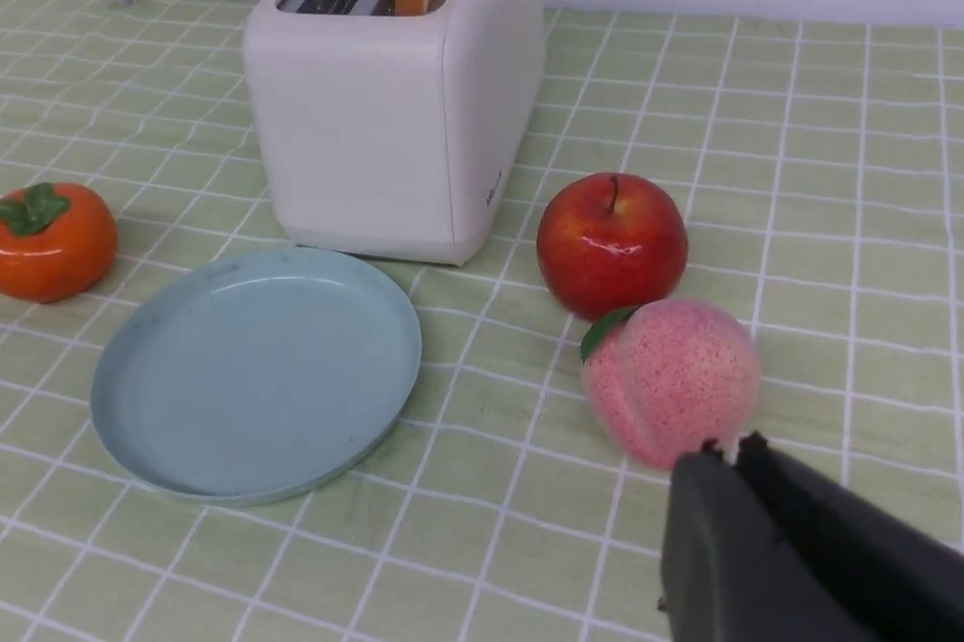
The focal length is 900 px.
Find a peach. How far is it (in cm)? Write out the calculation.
Location: (670, 379)
Endpoints: (601, 421), (752, 342)
Size in the image = √((752 - 601)² + (421 - 342)²) = 170 px
True size ≈ 7.7 cm
Distance = focal length · true size / size in the image = 900 · 7.7 / 170 = 40.8 cm
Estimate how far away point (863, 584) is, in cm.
8.3
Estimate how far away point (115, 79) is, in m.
0.817
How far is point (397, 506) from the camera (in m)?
0.452
